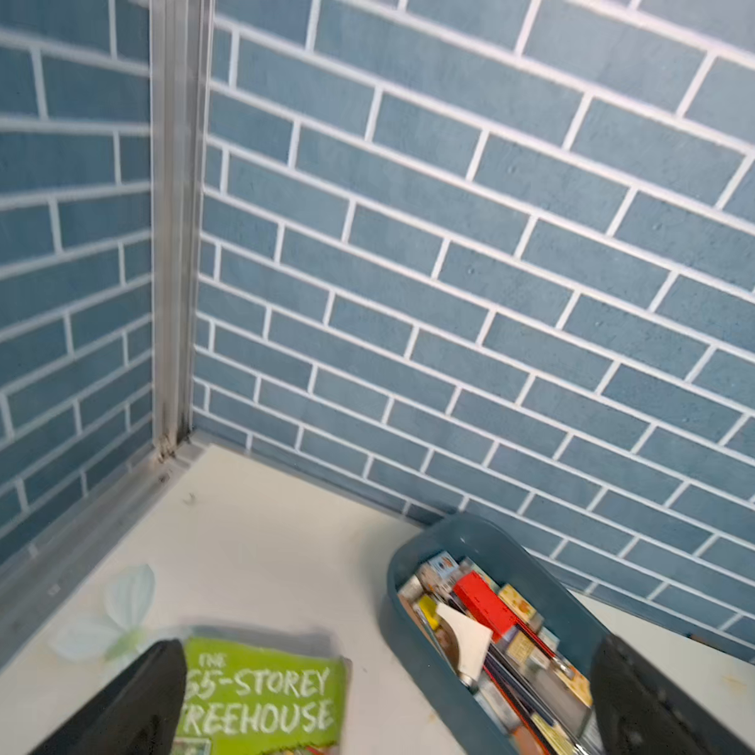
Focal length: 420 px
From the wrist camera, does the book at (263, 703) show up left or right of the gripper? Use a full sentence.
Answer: To line up with the book at (263, 703), the gripper must shift left.
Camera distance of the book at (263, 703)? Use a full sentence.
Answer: The distance between the camera and the book at (263, 703) comes out to 29.6 cm.
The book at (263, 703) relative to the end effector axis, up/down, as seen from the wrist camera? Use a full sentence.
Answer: To bring the jaws onto the book at (263, 703) vertically in the wrist view, the gripper should travel 21.9 cm down.
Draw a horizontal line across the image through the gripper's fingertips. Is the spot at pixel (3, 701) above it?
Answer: No.
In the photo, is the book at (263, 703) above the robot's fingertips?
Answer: No.
